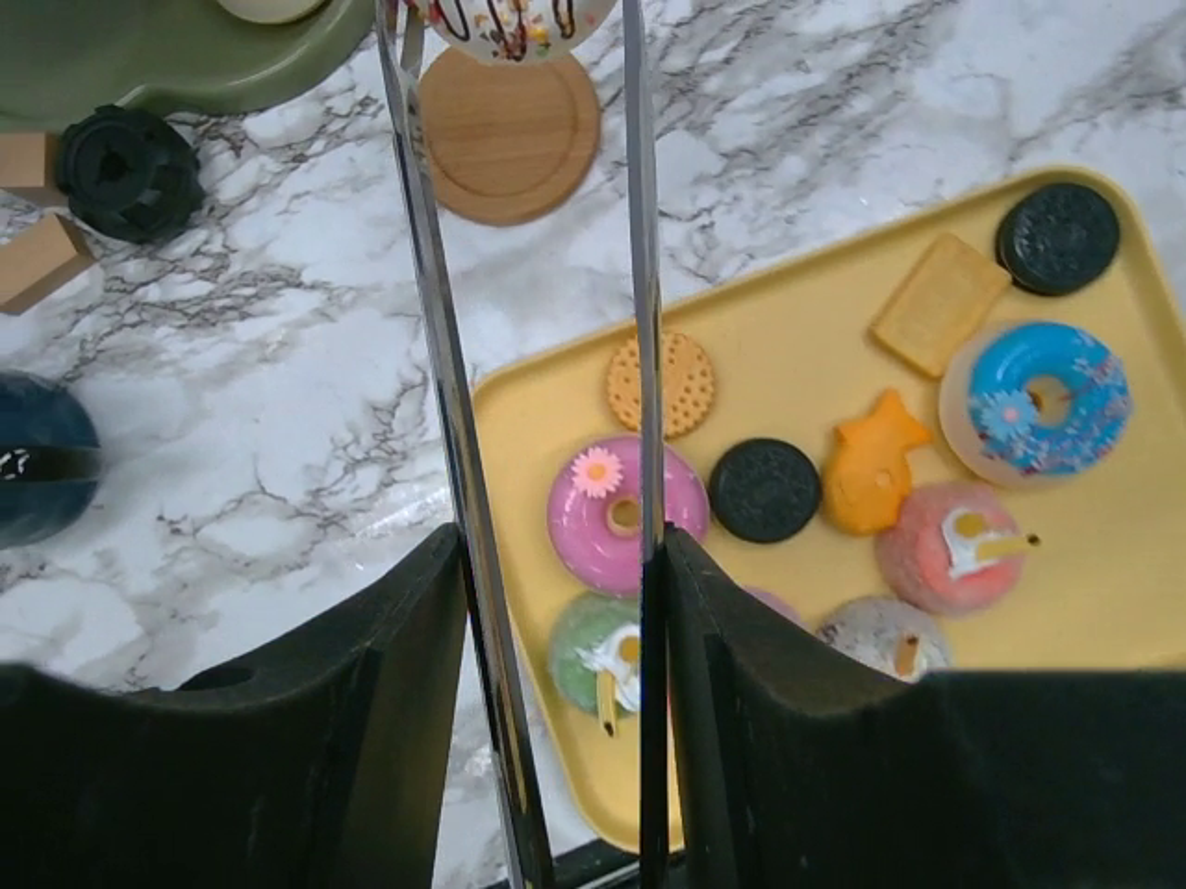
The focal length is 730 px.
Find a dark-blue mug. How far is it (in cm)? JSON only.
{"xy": [50, 458], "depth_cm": 27.9}
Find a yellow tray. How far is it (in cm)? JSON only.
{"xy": [1097, 601], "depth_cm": 30.7}
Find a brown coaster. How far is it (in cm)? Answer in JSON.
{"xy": [512, 130], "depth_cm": 33.0}
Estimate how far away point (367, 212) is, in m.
0.34
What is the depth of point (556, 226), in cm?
33.3
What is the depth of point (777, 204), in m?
0.33
